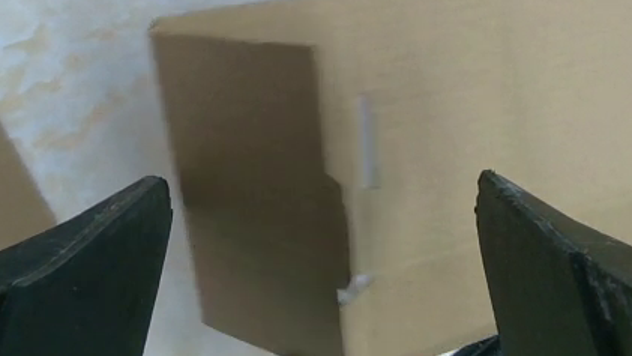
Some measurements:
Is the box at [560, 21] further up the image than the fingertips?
yes
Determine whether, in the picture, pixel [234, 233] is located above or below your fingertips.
below
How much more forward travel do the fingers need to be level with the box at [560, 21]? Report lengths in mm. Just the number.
57
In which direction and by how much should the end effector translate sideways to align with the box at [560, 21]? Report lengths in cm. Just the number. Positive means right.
7.4
